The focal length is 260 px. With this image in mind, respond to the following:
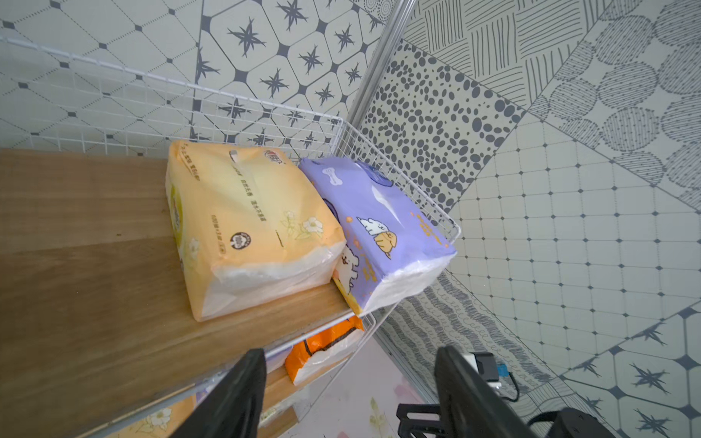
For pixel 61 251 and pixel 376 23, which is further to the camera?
pixel 376 23

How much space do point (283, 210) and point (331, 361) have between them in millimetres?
213

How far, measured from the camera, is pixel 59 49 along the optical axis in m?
0.283

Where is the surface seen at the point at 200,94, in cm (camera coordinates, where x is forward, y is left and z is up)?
(40.9, 24.0, 18.7)

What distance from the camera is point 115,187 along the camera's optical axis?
0.190 metres

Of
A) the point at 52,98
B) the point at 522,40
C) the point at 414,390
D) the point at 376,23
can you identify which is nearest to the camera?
the point at 52,98

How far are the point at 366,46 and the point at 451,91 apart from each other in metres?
0.218

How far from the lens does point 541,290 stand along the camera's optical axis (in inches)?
19.73

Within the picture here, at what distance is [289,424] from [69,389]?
470 mm

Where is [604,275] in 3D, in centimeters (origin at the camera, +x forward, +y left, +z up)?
(43.8, -43.5, -9.1)

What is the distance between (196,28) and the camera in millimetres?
353

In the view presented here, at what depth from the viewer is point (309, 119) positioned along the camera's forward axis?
0.608 m

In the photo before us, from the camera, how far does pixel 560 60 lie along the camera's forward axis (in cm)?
42.3

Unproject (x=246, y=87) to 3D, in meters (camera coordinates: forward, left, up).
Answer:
(0.455, 0.185, 0.219)

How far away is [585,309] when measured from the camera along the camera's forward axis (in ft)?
1.521

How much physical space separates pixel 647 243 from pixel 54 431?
650mm

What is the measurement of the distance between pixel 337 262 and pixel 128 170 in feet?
0.597

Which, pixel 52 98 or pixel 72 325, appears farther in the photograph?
pixel 52 98

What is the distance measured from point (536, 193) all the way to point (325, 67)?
481mm

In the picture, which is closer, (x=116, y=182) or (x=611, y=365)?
(x=116, y=182)

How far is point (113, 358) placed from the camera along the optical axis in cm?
12.1

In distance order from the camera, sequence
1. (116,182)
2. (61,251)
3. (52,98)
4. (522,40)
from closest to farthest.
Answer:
(61,251), (116,182), (52,98), (522,40)

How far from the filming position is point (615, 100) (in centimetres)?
39.1
